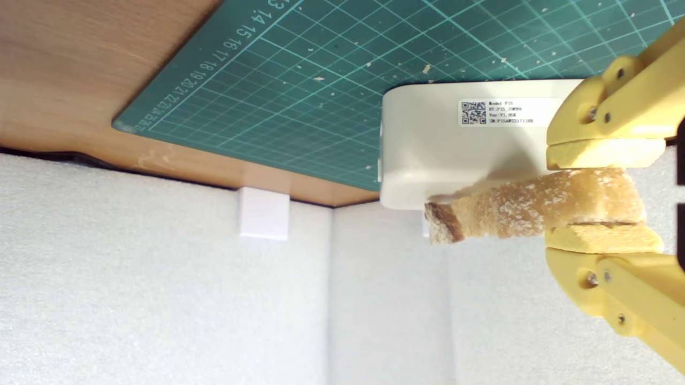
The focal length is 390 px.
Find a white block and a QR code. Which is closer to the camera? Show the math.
White block: pixel (265, 205), depth ≈ 54.8 cm
QR code: pixel (474, 116), depth ≈ 23.6 cm
Depths: 23.6 < 54.8
Closer to the camera: QR code
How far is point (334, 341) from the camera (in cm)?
59.1
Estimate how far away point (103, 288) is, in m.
0.42
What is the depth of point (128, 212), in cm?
44.8
